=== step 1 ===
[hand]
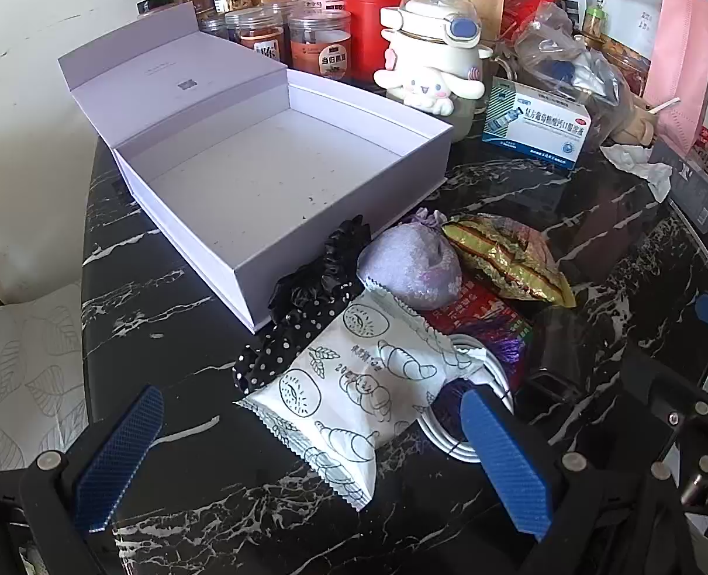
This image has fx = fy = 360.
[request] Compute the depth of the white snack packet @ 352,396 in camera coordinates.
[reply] 156 millimetres
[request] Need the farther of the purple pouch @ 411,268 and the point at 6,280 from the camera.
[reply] the point at 6,280
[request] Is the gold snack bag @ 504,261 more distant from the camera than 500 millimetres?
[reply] no
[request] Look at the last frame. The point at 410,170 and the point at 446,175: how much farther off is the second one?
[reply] 69 millimetres
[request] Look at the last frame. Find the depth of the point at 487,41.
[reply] 367 millimetres
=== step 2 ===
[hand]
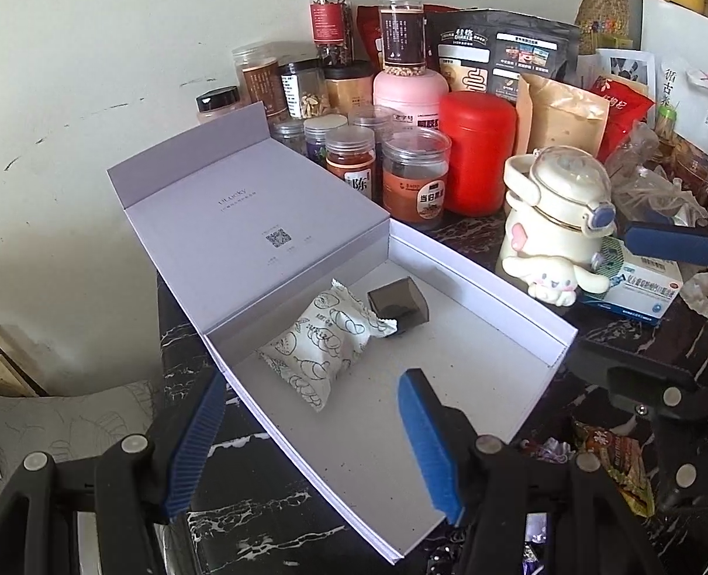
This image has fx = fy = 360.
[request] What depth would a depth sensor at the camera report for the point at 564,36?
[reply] 326 millimetres
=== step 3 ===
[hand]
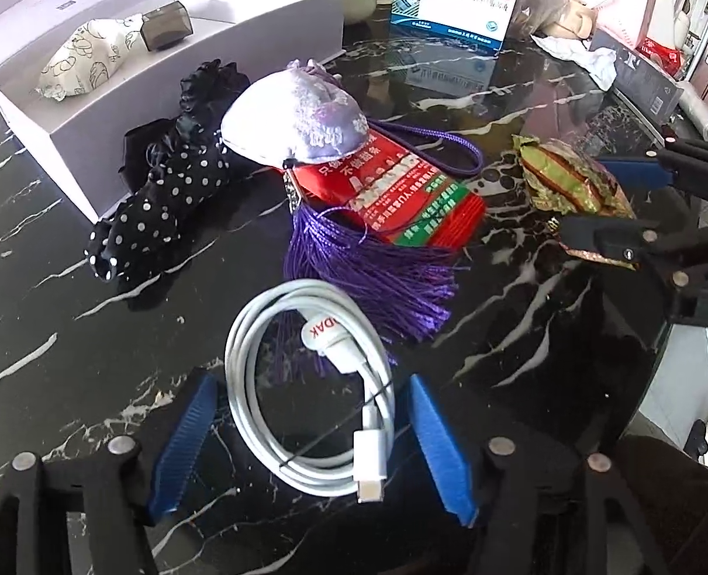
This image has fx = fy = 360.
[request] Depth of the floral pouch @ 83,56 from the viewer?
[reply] 175 millimetres
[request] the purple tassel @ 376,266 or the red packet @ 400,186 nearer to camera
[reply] the purple tassel
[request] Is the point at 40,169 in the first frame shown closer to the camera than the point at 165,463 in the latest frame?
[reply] no
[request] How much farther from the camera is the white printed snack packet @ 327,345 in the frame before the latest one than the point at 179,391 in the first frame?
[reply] 79 millimetres
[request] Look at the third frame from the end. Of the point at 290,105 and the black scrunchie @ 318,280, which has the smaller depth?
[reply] the black scrunchie @ 318,280
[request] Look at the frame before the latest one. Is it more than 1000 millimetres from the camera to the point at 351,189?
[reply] no
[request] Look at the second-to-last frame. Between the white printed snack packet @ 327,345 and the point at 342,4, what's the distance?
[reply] 451 millimetres
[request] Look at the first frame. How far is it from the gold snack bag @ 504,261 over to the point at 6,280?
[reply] 985 millimetres
